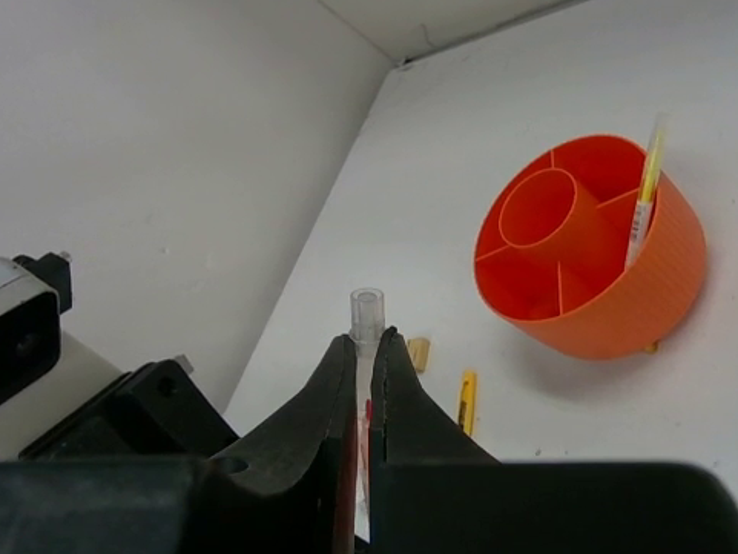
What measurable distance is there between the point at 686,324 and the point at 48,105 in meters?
0.762

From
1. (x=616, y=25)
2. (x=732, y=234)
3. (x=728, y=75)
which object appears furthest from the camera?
(x=616, y=25)

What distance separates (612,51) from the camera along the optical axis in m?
0.596

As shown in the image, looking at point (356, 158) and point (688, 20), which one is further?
point (356, 158)

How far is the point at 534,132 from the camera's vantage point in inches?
24.84

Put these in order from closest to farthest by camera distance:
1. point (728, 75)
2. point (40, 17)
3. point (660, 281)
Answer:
point (660, 281), point (728, 75), point (40, 17)

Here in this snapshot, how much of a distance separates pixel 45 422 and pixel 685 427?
0.359m

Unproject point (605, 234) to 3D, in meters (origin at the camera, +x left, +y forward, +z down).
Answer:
(-0.155, 0.391, -0.028)

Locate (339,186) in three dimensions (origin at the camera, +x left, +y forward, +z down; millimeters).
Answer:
(44, 927, -138)

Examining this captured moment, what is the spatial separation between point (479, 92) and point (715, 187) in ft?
1.215

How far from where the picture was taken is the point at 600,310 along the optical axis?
0.368 meters

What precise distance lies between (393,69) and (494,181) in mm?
421

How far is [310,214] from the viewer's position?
962mm

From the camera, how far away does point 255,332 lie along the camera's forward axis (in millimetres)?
926

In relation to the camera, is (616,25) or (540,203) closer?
(540,203)

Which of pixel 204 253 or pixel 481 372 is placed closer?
pixel 481 372

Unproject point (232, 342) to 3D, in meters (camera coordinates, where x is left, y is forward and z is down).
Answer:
(0.201, 0.908, 0.097)

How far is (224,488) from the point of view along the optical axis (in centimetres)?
3.9

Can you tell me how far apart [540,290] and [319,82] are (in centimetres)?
62.3

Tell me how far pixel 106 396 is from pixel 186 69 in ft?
2.411

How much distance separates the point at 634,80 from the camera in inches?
21.83

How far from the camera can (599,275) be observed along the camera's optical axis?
1.320ft

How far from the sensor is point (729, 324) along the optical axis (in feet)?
1.269
